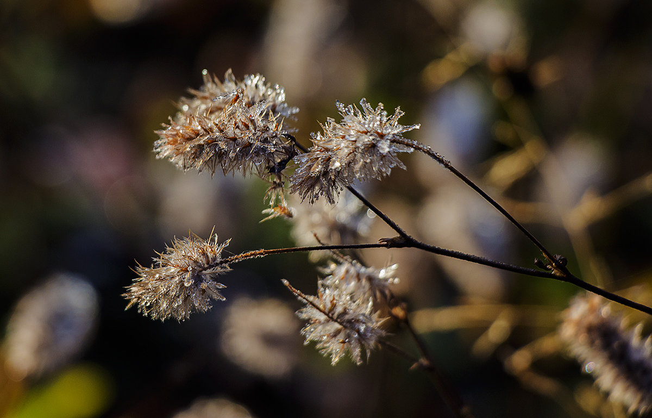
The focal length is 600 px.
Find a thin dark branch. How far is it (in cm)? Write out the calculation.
Location: (482, 194)
Endpoints: (394, 138), (564, 267)
Size in pixels = sqrt((564 - 394)^2 + (267 - 138)^2) = 213 px
True size ≈ 2.2 cm
Depth = focal length * true size / size in pixels = 600 * 2.2 / 213 = 6.2 cm
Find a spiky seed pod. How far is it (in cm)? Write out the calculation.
Location: (229, 128)
Endpoints: (154, 144), (294, 111)
Size in pixels = sqrt((294 - 154)^2 + (144 - 111)^2) = 144 px
True size ≈ 1.6 cm
Depth = focal length * true size / size in pixels = 600 * 1.6 / 144 = 6.7 cm
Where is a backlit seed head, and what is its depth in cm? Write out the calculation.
Location: (180, 280)
Endpoints: (126, 309), (228, 243)
Size in pixels = sqrt((228 - 126)^2 + (309 - 243)^2) = 121 px
True size ≈ 1.3 cm
Depth = focal length * true size / size in pixels = 600 * 1.3 / 121 = 6.4 cm
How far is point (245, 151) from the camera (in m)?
0.07
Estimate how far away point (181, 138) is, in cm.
6.5
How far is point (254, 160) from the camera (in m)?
0.07
